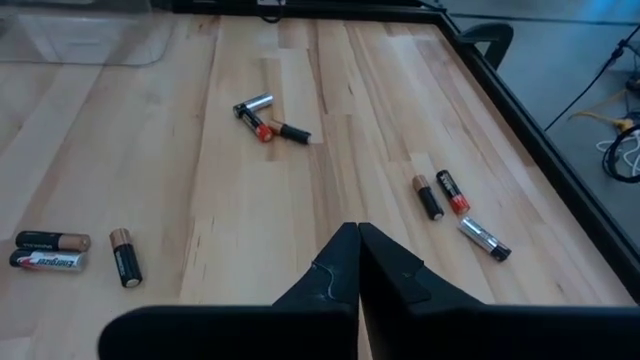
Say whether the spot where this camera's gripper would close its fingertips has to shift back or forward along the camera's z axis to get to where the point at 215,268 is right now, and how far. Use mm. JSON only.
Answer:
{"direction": "forward", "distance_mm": 155}

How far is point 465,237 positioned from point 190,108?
1.088 feet

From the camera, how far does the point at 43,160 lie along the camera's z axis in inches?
12.38

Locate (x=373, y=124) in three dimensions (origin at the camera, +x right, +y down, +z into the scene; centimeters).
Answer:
(6.2, -7.0, 39.8)

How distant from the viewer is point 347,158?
35.8 centimetres

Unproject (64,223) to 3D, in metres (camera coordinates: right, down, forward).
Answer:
(-0.220, 0.035, 0.275)

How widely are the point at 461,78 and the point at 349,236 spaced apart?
474mm

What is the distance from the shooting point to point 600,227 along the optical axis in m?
0.313

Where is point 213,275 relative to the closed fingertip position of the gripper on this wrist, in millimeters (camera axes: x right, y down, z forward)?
(-98, 56, 150)

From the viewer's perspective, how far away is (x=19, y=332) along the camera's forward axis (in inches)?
8.71

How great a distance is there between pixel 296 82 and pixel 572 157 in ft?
5.941

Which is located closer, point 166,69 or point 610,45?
point 166,69

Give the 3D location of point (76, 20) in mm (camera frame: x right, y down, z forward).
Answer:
(-365, -240, 479)

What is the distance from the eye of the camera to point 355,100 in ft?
1.397

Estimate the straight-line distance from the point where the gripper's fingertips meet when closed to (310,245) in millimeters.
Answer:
182

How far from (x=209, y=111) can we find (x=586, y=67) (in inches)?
113.33

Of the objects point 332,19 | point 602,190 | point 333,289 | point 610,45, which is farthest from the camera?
point 610,45

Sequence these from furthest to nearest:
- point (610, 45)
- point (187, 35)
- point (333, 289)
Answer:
point (610, 45) → point (187, 35) → point (333, 289)

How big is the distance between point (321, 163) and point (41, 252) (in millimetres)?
248

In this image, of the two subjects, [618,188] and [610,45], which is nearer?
[618,188]

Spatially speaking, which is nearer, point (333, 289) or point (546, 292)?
point (333, 289)

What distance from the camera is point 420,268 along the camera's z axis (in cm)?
7.3

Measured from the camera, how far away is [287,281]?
0.263 metres

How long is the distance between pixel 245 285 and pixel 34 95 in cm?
34.6

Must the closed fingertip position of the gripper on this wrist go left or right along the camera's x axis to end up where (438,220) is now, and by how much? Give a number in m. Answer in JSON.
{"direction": "right", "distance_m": 0.102}

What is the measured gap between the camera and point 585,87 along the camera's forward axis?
2.130m

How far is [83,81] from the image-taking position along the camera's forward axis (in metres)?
0.396
